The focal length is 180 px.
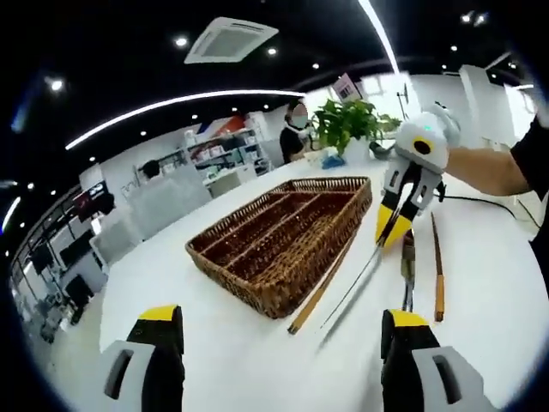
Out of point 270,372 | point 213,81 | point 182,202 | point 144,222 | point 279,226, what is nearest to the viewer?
point 270,372

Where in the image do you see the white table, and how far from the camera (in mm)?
(257, 360), 134 mm

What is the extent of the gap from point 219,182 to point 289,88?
315.2 centimetres

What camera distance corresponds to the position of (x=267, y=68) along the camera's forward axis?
2625mm

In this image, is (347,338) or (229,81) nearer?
(347,338)

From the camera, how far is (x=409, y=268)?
0.179 meters

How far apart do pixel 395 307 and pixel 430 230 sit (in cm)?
16.0

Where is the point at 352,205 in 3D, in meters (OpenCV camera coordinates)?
(0.114, -0.028, 0.284)

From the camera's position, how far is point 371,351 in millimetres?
110

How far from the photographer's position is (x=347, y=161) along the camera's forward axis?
77.4cm

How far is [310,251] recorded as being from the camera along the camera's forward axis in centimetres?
19.8

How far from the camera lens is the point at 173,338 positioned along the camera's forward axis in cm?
6.1

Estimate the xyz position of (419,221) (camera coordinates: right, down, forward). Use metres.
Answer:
(0.234, -0.003, 0.251)

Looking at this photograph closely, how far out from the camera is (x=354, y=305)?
0.167 meters

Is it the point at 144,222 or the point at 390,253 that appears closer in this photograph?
the point at 390,253

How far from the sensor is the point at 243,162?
11.926 ft

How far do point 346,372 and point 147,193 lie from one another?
107.3cm

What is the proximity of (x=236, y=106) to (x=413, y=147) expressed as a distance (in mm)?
5210
